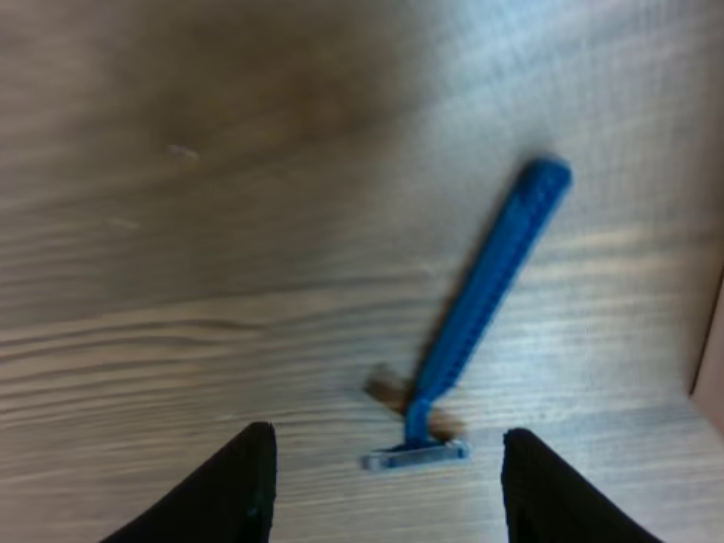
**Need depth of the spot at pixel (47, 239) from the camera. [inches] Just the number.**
6.6

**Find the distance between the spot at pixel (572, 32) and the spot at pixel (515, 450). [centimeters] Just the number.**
11.0

